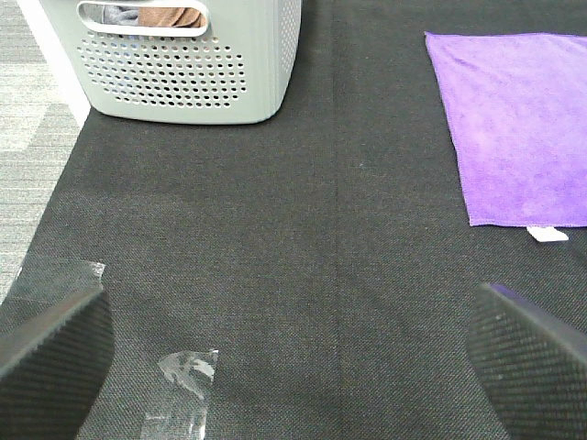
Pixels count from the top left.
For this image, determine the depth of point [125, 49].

0.425 m

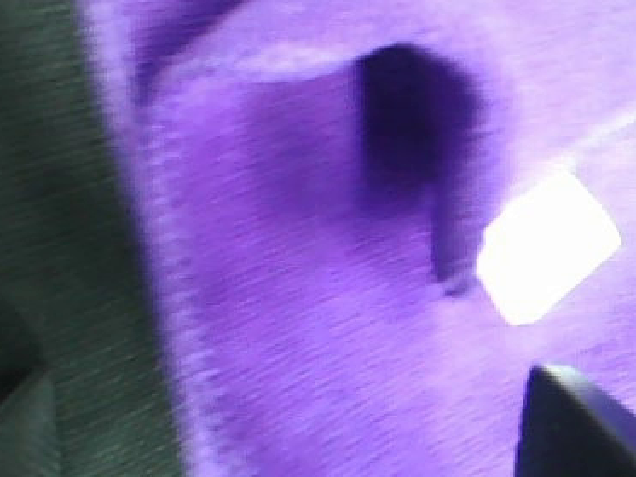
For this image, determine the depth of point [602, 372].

0.170 m

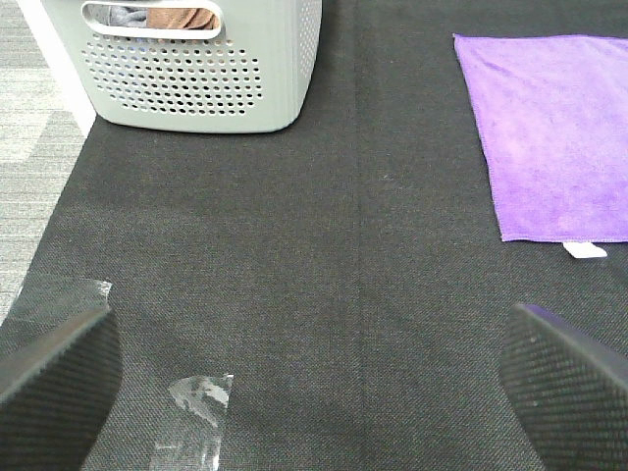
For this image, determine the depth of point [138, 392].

0.355 m

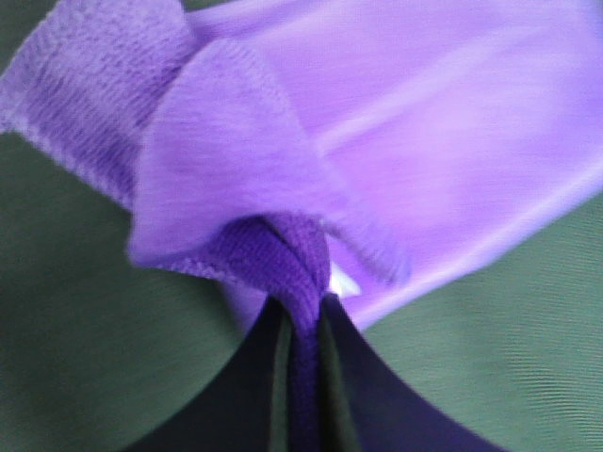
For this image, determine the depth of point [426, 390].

0.226 m

